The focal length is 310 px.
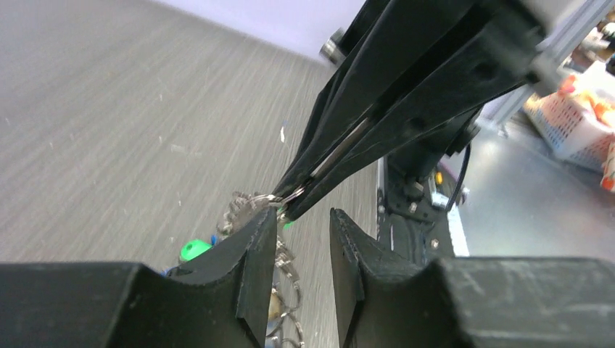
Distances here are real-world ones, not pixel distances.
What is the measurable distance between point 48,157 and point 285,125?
0.290 metres

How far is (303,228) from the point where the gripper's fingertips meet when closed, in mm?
213

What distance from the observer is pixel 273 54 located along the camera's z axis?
633 millimetres

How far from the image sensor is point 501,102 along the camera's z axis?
2.275 ft

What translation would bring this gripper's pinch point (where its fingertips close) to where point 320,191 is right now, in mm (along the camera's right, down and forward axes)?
(9, -11, 3)

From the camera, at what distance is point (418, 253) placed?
0.383 m

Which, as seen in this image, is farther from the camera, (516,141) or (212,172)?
(516,141)

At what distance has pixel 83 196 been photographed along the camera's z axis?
305mm

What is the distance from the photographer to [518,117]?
2.589ft

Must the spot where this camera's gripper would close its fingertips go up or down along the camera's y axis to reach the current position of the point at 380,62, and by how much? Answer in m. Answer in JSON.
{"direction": "up", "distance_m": 0.062}

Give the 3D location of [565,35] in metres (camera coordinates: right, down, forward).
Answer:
(0.469, -0.256, 0.563)

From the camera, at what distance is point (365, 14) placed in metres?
0.141

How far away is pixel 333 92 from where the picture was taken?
17.0 cm

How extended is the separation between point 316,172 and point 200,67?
45.0 cm

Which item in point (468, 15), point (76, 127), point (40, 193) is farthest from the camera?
point (76, 127)

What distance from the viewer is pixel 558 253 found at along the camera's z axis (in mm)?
463

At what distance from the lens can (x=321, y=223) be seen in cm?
37.2

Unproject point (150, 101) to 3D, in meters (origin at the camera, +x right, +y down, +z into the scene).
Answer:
(-0.215, -0.102, 0.428)

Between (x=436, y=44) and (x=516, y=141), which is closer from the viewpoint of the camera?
(x=436, y=44)

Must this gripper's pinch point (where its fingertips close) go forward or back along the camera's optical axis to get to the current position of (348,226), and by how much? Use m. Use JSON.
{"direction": "back", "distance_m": 0.036}

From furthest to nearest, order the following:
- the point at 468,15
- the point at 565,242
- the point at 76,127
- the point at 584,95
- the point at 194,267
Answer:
1. the point at 584,95
2. the point at 565,242
3. the point at 76,127
4. the point at 468,15
5. the point at 194,267

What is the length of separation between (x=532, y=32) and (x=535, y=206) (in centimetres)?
54.4

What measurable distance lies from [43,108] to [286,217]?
374 mm

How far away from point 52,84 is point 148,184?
207mm

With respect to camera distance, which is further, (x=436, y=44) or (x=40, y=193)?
(x=40, y=193)

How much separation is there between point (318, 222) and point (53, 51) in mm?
443

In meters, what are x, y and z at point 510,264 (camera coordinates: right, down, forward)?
(0.023, 0.010, 0.034)
